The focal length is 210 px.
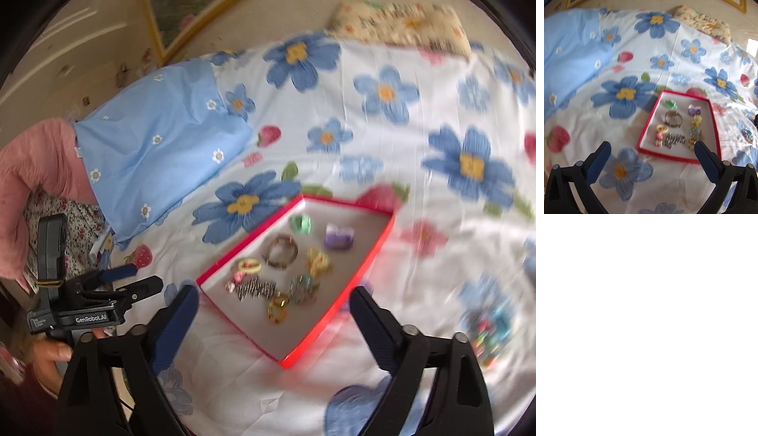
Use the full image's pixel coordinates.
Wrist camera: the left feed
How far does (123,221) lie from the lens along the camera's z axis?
0.59m

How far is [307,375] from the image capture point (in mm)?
172

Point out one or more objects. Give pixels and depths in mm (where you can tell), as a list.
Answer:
- purple hair tie [339, 237]
- yellow clip [318, 262]: 274 mm
- blue pillow [160, 148]: 688 mm
- red-rimmed tray [348, 268]: 277 mm
- silver chain [256, 289]
- watch [280, 252]: 356 mm

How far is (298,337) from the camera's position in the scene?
217 millimetres

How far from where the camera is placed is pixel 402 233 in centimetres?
29.1

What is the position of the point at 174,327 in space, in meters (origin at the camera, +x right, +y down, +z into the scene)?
(-0.043, 0.043, 0.078)

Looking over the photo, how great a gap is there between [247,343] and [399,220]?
30.8 cm

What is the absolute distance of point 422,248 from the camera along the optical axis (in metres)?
0.25

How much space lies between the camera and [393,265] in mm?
254

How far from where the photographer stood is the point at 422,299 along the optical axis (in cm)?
19.5

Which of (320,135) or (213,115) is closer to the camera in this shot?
(320,135)

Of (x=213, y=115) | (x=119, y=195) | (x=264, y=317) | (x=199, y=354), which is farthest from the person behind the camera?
(x=213, y=115)

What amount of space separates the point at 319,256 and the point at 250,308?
0.397 feet

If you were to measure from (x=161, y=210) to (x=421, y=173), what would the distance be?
0.74m

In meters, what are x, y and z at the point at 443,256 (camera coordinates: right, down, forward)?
(0.250, 0.039, 0.223)

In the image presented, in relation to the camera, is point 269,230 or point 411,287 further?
point 269,230

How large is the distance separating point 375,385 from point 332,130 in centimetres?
61.0

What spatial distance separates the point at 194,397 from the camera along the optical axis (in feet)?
0.56
